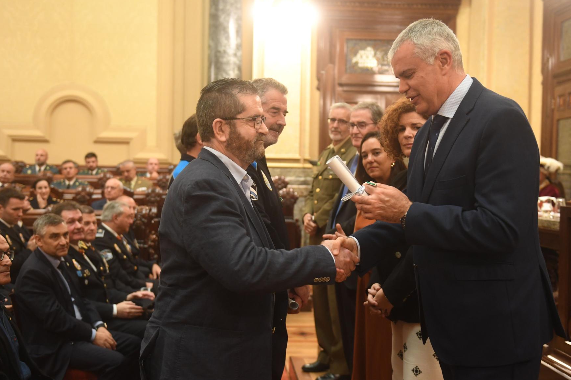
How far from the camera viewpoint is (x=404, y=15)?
8507 mm

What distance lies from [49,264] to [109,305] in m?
0.66

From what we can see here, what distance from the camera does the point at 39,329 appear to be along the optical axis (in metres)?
3.05

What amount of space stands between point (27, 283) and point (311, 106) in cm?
609

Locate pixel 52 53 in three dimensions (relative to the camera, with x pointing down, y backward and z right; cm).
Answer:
(-227, -960, -385)

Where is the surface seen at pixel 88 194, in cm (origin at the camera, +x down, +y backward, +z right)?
(5, -704, -239)

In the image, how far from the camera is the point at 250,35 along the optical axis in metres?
9.29

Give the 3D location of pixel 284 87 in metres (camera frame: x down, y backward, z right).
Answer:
(-0.48, -2.70, 0.00)

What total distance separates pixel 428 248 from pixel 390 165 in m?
1.21

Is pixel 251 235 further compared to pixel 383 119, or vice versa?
pixel 383 119

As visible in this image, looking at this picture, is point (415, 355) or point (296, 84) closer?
point (415, 355)

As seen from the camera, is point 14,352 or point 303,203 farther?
point 303,203

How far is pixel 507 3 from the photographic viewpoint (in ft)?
26.1

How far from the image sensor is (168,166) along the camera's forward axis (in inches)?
383

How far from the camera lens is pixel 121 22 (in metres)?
9.60

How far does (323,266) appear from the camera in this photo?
1635 mm

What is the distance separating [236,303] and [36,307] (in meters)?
1.81

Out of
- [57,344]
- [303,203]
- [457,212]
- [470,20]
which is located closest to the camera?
[457,212]

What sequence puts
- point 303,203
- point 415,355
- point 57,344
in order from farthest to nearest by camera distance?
1. point 303,203
2. point 57,344
3. point 415,355

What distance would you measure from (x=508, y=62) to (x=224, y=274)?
7.48 m

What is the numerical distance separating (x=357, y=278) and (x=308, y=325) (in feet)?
8.06

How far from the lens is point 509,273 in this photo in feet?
5.19

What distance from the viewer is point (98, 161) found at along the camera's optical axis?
9761mm
